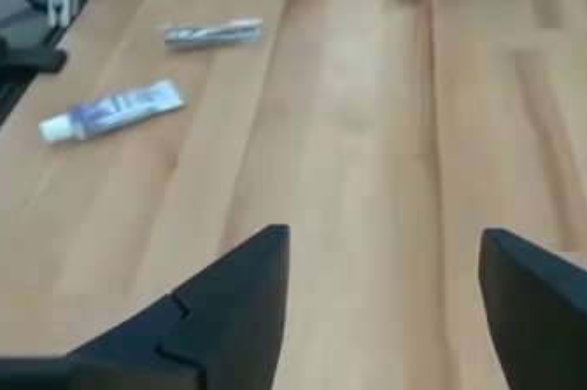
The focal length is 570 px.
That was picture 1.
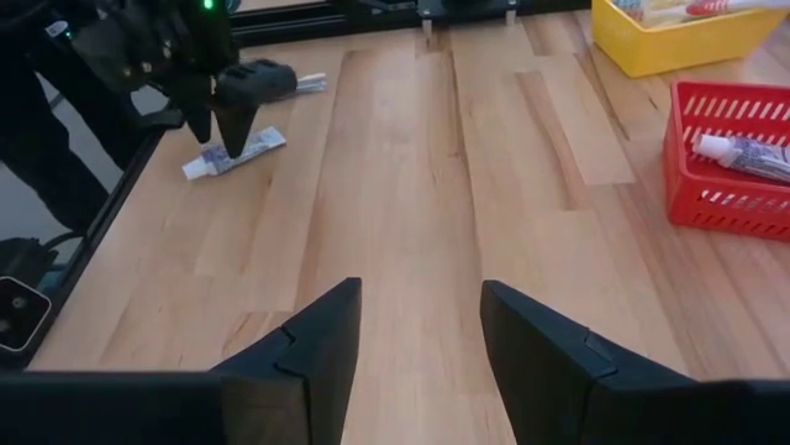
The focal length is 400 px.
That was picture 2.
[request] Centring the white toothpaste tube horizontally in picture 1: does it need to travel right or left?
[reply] right
